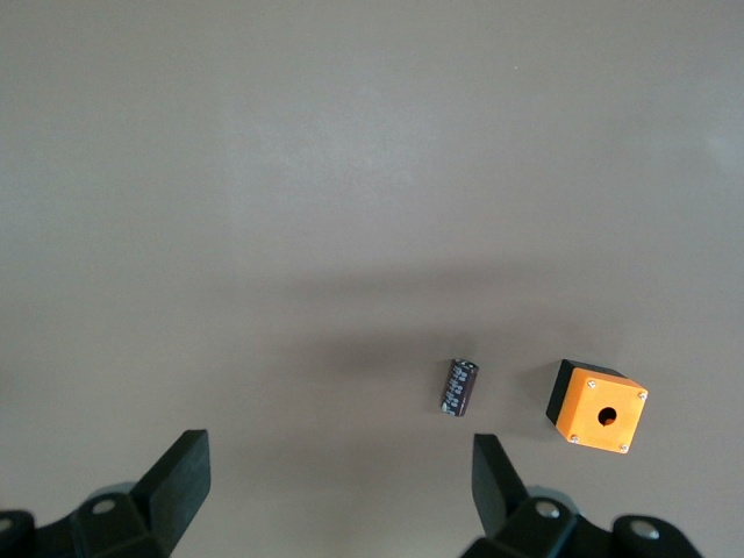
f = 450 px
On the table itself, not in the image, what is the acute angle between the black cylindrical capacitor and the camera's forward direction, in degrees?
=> Around 19°
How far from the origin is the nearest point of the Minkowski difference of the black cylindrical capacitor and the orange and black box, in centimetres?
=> Around 9.9 cm
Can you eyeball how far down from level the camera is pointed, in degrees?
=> Around 81°
